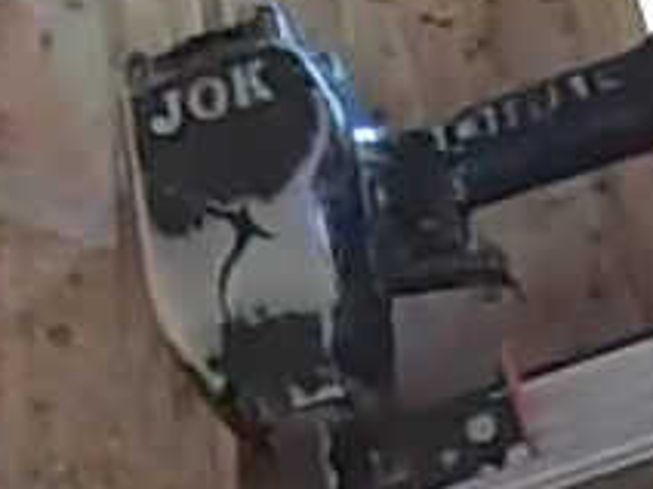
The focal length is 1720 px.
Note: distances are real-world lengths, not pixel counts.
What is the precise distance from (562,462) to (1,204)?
0.25m

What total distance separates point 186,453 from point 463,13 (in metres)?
0.24

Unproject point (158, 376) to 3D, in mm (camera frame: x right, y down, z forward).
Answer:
(-57, 45, 589)

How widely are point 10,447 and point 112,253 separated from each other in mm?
90

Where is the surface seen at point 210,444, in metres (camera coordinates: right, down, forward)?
(-0.038, 0.066, 0.575)

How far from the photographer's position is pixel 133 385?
591 mm

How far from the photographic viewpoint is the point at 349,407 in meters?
0.52

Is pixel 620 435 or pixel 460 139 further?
pixel 460 139

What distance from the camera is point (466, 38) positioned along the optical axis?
2.361 feet

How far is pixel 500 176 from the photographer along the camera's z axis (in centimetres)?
56.1

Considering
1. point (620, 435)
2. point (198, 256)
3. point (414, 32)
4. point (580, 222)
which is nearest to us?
point (620, 435)

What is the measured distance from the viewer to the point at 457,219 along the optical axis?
56.0 cm

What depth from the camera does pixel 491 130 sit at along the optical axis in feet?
1.83

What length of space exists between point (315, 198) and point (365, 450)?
8.0cm

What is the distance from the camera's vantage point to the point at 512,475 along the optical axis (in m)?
0.49

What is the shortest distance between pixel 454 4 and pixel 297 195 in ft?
0.70

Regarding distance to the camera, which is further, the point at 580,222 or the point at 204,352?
the point at 580,222

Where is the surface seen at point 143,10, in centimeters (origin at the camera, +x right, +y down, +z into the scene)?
(-7.5, -9.7, 72.2)

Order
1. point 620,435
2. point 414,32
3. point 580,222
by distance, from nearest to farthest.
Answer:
point 620,435 → point 580,222 → point 414,32

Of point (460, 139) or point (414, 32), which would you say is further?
point (414, 32)

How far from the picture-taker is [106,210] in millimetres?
646

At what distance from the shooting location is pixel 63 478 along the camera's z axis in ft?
1.87

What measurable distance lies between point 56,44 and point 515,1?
0.624 feet
